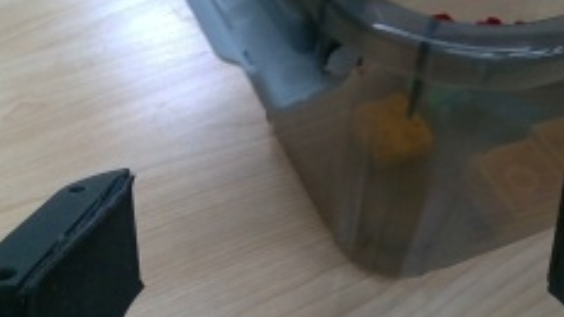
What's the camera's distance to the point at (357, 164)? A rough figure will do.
I'd say 6 inches.
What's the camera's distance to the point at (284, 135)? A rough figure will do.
I'd say 10 inches.
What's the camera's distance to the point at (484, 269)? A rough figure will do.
I'd say 8 inches.
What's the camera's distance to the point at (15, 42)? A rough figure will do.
I'd say 12 inches.
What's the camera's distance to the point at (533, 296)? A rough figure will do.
I'd say 8 inches.
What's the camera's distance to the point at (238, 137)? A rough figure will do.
I'd say 10 inches.
